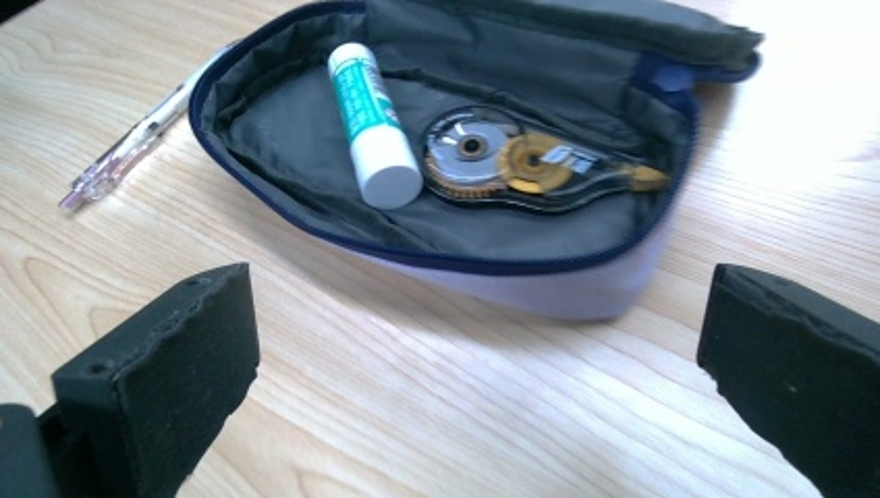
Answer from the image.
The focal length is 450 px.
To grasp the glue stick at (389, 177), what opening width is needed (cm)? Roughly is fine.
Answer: 2
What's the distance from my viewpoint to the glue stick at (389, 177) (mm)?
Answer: 184
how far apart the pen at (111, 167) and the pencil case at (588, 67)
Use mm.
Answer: 248
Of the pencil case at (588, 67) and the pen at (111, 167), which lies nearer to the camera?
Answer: pencil case
